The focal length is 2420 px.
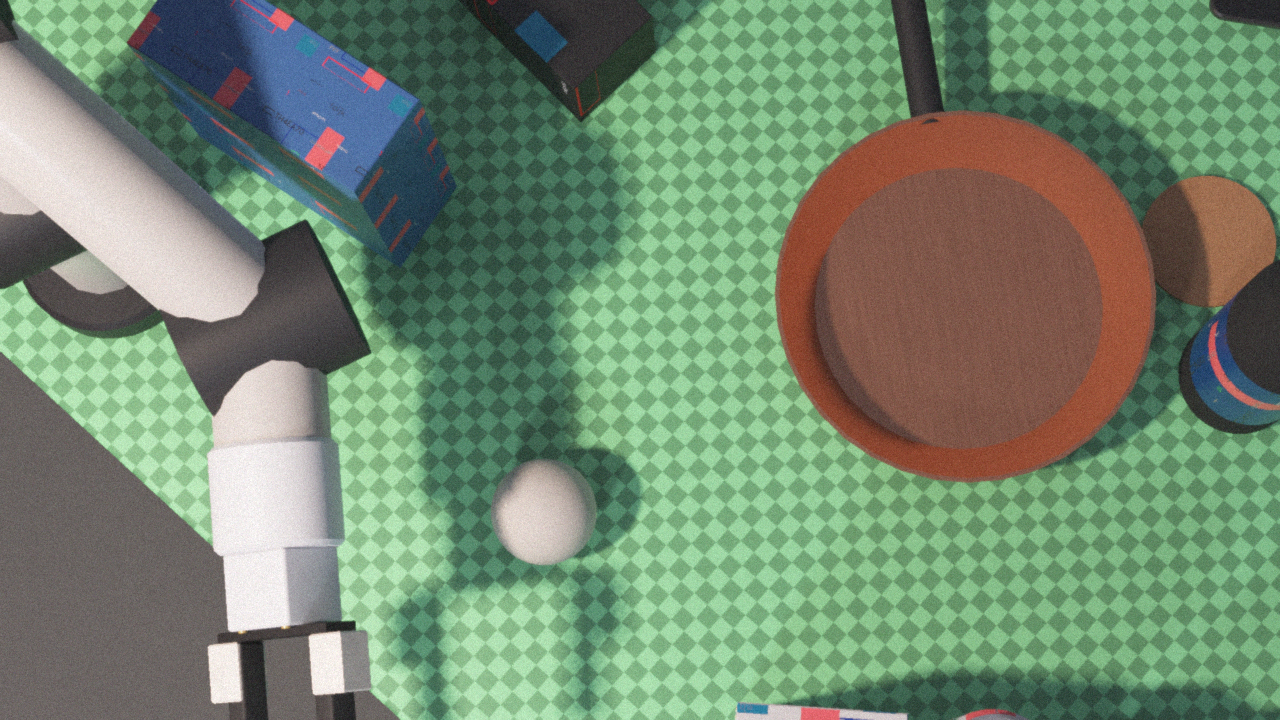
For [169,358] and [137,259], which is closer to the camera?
[137,259]

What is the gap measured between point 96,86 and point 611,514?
45.0 cm

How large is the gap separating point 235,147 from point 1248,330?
637 millimetres

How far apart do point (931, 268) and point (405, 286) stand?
1.127ft

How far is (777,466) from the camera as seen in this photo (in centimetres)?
155.8

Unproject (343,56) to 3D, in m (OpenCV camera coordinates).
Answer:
(-0.172, -0.176, 1.401)

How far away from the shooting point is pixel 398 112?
4.574ft

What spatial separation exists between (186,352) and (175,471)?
0.832 ft

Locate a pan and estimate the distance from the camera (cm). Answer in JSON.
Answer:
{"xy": [963, 288], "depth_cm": 157.1}

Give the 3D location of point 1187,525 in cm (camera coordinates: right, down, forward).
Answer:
(34.9, 10.5, 154.3)

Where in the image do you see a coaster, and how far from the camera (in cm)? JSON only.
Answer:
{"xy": [1207, 239], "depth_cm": 157.1}

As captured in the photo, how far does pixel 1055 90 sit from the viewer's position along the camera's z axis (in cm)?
159.6

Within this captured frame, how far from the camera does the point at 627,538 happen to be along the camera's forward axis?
5.094ft

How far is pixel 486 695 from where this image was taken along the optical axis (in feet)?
5.046

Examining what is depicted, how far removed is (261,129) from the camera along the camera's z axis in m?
1.395

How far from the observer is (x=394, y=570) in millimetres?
1554

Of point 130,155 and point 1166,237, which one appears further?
point 1166,237

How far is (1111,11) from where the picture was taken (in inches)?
63.17
